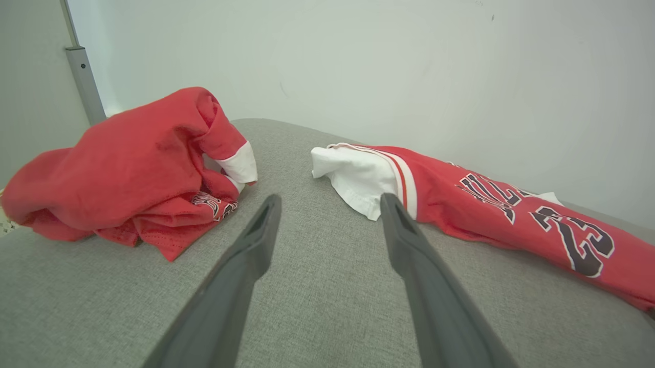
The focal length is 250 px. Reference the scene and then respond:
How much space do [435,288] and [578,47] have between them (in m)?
0.621

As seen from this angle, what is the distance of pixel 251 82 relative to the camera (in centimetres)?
62.6

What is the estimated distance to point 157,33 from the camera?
0.626 meters

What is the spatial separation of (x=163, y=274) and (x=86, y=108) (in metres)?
0.804

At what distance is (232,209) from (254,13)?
52.4cm

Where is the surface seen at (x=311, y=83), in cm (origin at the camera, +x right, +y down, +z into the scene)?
(-3.8, -26.7, 58.8)

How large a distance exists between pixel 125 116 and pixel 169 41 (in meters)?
0.630

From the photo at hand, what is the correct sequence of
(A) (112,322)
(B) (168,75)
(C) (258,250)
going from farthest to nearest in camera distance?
(B) (168,75), (A) (112,322), (C) (258,250)

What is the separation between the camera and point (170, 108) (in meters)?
0.183

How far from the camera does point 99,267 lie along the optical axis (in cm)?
18.9

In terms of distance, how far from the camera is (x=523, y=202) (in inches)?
10.76

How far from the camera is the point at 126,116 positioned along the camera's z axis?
17.7 cm

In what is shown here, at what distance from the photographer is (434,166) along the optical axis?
0.268 m

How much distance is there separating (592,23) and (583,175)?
0.300 m

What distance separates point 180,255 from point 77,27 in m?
0.842

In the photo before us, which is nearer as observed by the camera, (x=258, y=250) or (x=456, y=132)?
(x=258, y=250)

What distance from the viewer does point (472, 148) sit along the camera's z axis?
0.559 m

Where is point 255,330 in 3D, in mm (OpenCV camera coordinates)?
(-51, 95, 171)

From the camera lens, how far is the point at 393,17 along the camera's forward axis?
478 millimetres

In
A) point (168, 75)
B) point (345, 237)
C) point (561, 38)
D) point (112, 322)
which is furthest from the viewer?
point (168, 75)

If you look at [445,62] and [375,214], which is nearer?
[375,214]

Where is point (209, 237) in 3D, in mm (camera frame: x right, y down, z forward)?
(-107, 38, 224)

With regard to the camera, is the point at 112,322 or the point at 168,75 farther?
the point at 168,75
